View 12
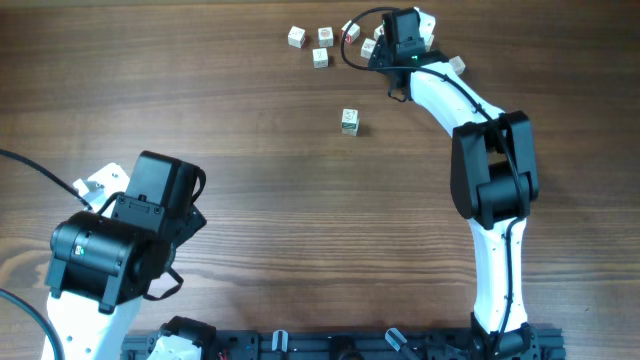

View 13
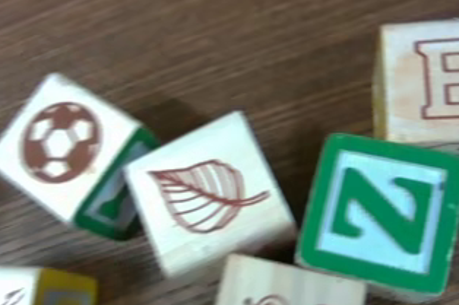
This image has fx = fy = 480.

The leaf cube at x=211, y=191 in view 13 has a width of 3 cm.
